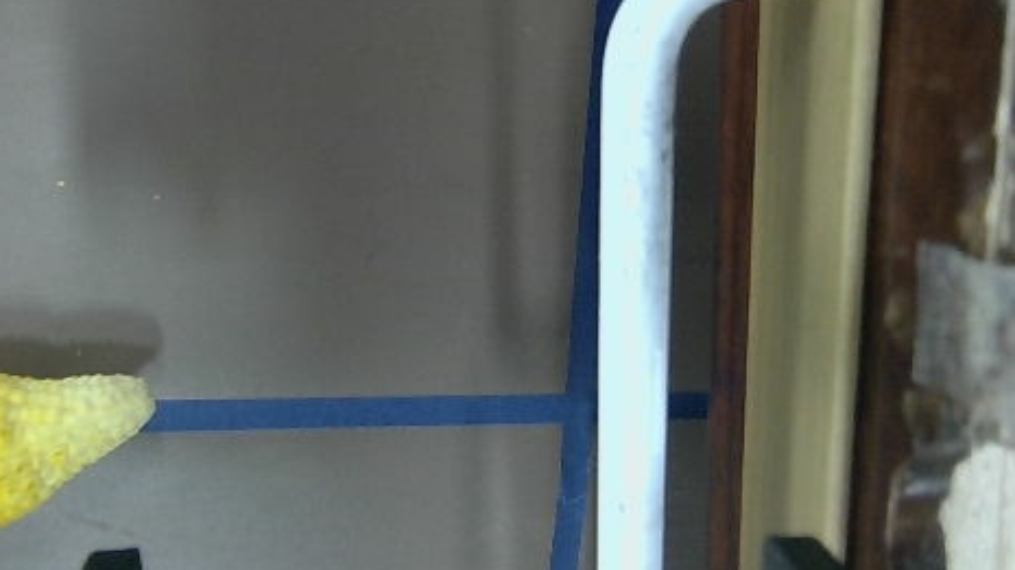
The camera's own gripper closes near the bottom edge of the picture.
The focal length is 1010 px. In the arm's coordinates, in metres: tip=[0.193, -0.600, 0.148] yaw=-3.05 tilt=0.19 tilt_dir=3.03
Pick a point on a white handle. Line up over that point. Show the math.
White handle: pixel (653, 22)
Where the gripper would land: (319, 324)
Offset right in the image: about 0.033 m
Offset up in the image: about 0.084 m
Image right, in the arm's axes = (cos(yaw), sin(yaw)) = (cos(-3.05), sin(-3.05)) = (-0.996, -0.091)
Image up, in the arm's axes = (-sin(yaw), cos(yaw)) = (0.091, -0.996)
Move = offset right * image right + offset up * image up = 0.033 * (-0.996, -0.091) + 0.084 * (0.091, -0.996) = (-0.025, -0.087) m
Goal = tip + move = (0.193, -0.600) + (-0.025, -0.087) = (0.168, -0.687) m
Length of the move = sqrt((-0.025)^2 + (-0.087)^2) = 0.091 m
Lined up already (within 0.02 m)? 0.091 >= 0.02, so no
